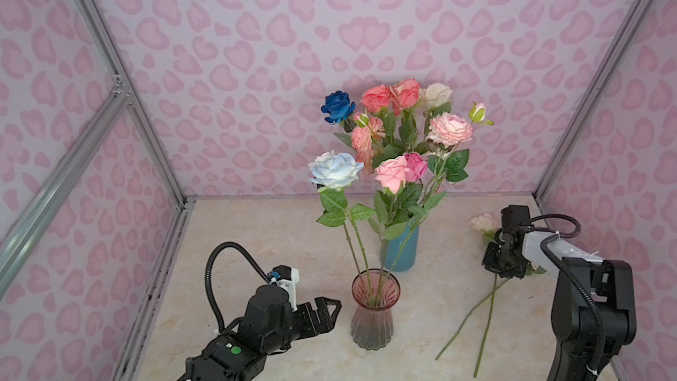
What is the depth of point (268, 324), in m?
0.623
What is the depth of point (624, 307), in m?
0.547
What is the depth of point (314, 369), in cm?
87.9
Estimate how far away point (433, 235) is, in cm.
113.9
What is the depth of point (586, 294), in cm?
51.9
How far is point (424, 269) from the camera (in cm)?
105.2
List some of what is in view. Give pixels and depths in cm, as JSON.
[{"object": "pink carnation spray stem", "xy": [363, 136], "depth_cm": 76.3}, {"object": "blue artificial rose", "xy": [339, 107], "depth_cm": 79.3}, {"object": "red ribbed glass vase", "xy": [375, 291], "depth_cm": 82.2}, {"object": "coral pink artificial rose", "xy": [375, 98], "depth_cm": 81.4}]
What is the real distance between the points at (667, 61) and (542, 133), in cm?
32.6
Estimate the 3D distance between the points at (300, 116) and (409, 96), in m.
0.364
